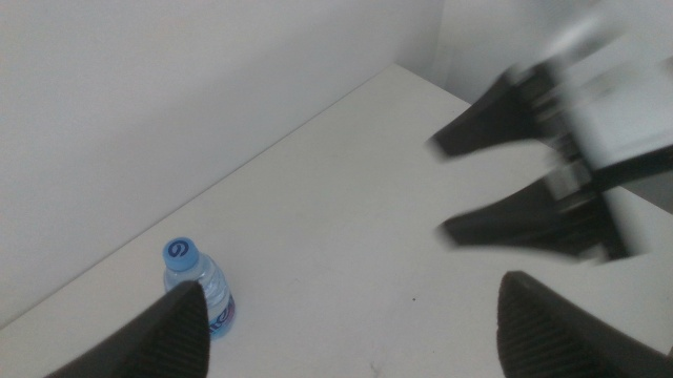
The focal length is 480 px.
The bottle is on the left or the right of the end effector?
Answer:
left
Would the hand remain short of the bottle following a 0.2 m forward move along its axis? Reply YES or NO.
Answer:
YES
